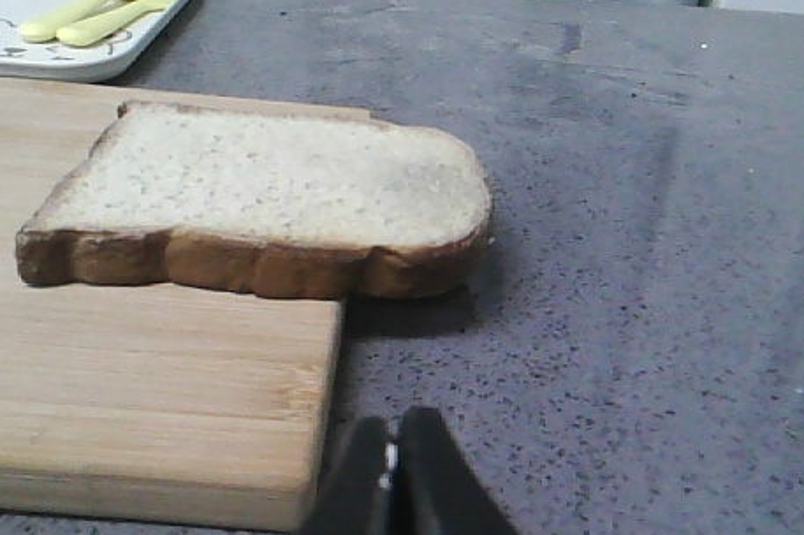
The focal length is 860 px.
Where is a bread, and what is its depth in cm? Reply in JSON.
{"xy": [273, 201], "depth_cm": 27.3}
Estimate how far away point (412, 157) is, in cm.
31.0
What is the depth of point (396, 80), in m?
0.49
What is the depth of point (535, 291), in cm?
29.8
